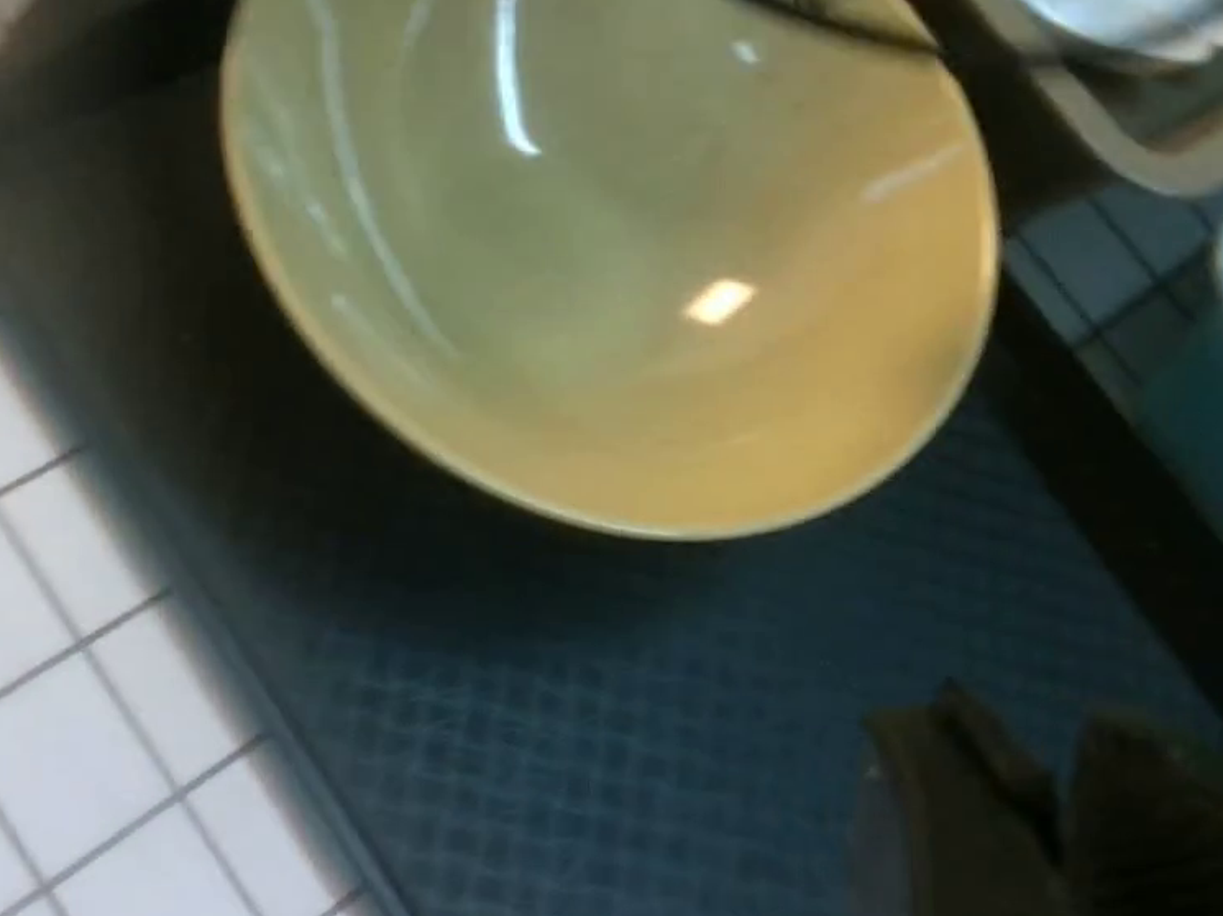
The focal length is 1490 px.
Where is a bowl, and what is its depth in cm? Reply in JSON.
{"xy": [601, 237], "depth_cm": 46.2}
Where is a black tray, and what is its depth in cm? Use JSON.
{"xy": [632, 728], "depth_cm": 42.1}
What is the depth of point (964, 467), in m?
0.487
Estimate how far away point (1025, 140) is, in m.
0.453
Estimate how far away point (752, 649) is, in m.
0.441
